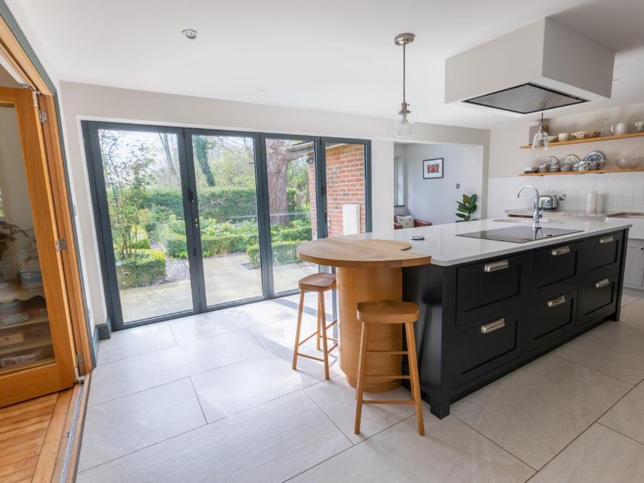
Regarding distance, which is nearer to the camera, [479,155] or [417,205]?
[479,155]

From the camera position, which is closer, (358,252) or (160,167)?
(358,252)

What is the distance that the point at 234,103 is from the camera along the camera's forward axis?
11.8 feet

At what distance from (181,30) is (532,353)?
10.4ft

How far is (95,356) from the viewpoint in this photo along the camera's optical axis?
2.82 metres

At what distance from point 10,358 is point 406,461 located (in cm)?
270

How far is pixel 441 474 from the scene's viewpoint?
156cm

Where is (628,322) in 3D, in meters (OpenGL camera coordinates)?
(2.91, -0.77, -3.08)

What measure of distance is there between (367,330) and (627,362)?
2135 mm

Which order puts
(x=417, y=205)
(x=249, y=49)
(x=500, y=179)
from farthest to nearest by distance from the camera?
(x=417, y=205), (x=500, y=179), (x=249, y=49)

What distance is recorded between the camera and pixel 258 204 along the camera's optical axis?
4.01 metres

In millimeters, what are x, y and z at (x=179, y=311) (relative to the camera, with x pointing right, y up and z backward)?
(-1539, -762, -3761)

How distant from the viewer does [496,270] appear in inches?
79.0

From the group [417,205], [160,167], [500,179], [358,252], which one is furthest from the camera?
[417,205]

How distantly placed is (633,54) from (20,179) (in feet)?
14.9

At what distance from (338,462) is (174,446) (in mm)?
886

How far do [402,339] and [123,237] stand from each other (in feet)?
9.37

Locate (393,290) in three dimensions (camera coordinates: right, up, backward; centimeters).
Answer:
(44, -30, -208)

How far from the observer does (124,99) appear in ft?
10.2

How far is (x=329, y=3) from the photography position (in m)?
1.83

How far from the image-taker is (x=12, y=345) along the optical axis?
8.05 ft

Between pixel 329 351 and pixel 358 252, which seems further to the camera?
pixel 329 351

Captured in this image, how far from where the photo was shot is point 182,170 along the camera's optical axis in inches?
140
